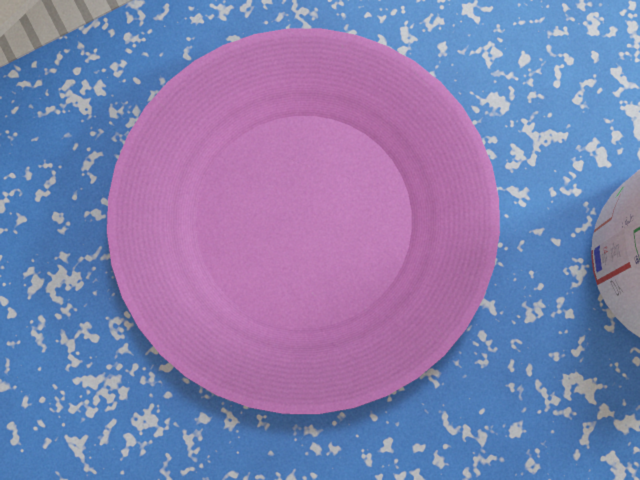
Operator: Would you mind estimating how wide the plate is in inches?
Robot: around 6.3 inches
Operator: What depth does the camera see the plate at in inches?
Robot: around 17.9 inches
